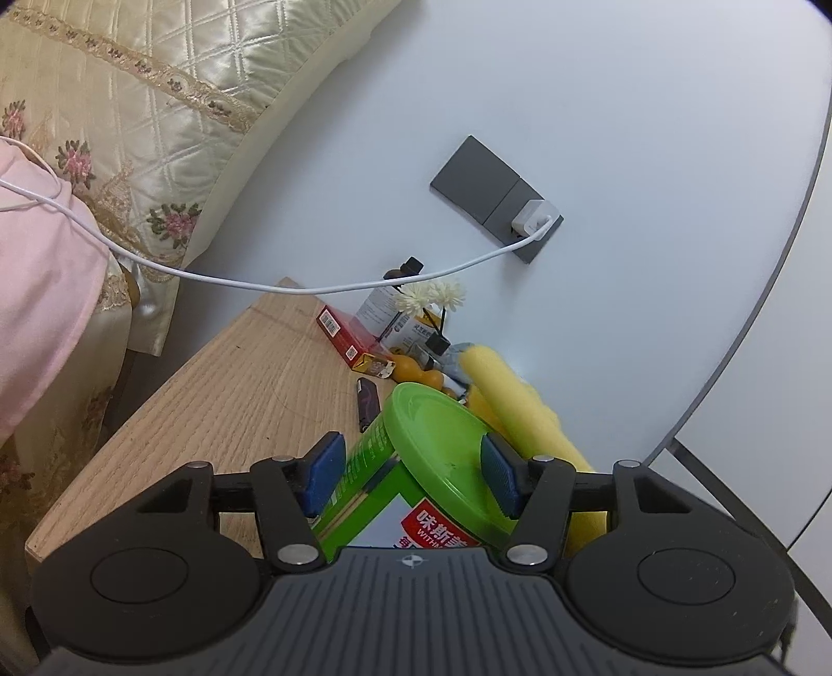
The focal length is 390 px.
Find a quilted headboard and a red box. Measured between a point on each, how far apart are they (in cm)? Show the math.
Quilted headboard: pixel (157, 106), depth ≈ 25.8 cm
Red box: pixel (345, 332), depth ≈ 37.8 cm
Offset in the image plane ≈ 28.1 cm
Depth offset = 37.8 − 25.8 = 12.0 cm
Total distance = √(offset in the image plane² + depth offset²) = √(28.1² + 12.0²) = 30.6 cm
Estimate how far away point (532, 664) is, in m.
0.04
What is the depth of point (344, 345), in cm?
37.3
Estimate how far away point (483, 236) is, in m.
0.48
